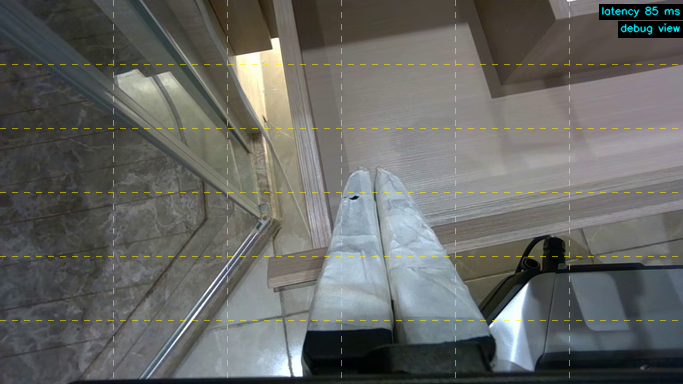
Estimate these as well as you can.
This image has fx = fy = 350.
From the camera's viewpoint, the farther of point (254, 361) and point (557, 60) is point (254, 361).
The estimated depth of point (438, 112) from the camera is forty-two centimetres.
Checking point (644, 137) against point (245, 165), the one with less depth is point (644, 137).
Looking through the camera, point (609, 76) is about forty-four centimetres away.
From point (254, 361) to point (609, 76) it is sixty-six centimetres.
